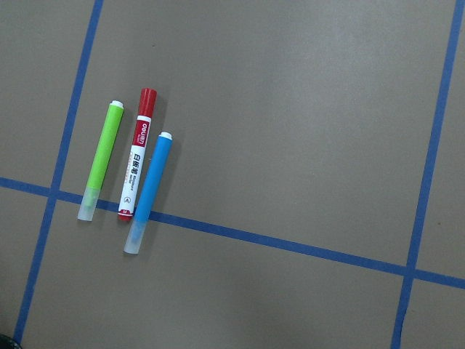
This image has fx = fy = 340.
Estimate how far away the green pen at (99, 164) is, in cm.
37.0
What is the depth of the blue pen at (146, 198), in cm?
35.9
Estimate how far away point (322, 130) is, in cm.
36.6
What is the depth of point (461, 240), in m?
0.354
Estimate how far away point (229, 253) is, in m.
0.361
